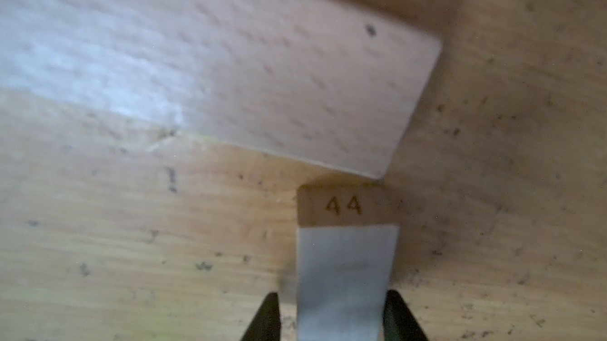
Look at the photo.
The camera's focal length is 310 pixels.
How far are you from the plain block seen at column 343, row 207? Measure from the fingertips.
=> 42 millimetres.
